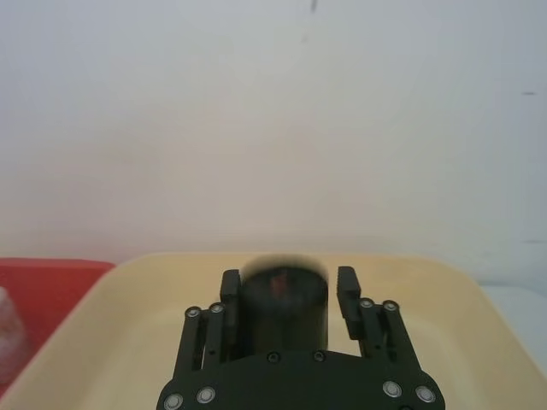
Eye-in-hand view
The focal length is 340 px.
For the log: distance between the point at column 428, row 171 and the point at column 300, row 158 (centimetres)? roughly 12.0 centimetres
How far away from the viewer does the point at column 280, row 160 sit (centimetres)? It's 33.5 centimetres away.
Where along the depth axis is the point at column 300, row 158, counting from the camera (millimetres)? Roughly 330 millimetres from the viewpoint.
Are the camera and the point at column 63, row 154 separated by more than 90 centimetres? no
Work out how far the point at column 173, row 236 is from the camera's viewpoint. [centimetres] Maybe 40.2 centimetres.
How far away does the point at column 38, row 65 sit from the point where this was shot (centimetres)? 33.8 centimetres.
